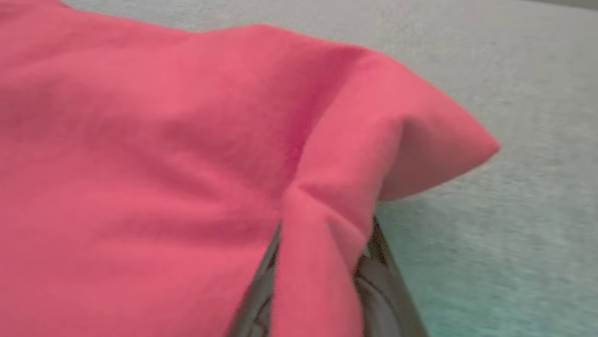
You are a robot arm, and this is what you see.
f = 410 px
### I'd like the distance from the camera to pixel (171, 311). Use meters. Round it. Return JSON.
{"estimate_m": 0.09}

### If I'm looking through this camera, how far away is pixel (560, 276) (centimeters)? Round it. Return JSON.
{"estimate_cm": 12}

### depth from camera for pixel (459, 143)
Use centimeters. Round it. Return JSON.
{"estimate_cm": 10}

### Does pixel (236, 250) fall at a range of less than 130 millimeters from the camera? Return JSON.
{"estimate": true}

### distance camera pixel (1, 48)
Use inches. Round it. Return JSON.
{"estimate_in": 5}

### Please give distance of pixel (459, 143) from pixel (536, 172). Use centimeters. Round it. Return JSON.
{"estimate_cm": 7}

